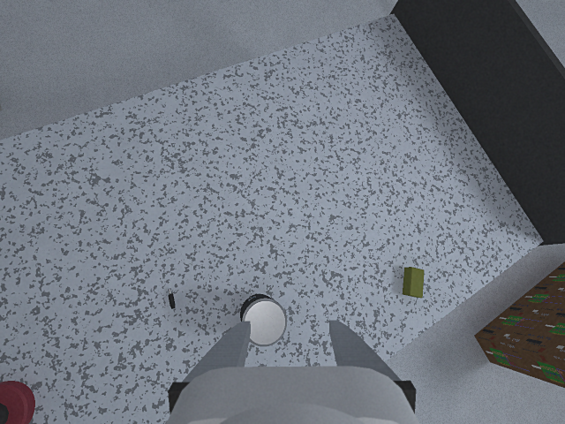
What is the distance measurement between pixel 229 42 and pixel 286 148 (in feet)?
3.49

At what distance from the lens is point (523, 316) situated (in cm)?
120.0

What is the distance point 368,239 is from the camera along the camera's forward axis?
0.62m

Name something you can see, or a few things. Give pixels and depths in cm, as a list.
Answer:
- block [413, 282]: 58.3 cm
- can [264, 320]: 43.4 cm
- plug [171, 299]: 50.8 cm

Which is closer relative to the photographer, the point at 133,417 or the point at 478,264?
the point at 133,417

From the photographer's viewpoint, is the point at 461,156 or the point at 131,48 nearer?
the point at 461,156

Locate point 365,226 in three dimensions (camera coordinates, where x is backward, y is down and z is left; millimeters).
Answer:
(-622, 34, -191)

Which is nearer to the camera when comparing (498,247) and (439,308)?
(439,308)

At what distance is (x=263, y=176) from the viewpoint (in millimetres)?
605

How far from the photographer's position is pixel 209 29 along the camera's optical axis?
4.481ft

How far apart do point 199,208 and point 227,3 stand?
4.582 feet

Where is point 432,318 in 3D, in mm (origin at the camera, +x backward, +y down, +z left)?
(-602, 238, -334)

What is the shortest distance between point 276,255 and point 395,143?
0.42 m

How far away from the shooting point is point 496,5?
0.58 meters

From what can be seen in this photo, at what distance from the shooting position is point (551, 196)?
2.114ft

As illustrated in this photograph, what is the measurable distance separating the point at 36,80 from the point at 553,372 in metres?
2.34

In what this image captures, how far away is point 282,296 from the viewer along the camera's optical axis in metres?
0.55

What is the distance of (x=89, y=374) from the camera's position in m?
0.47
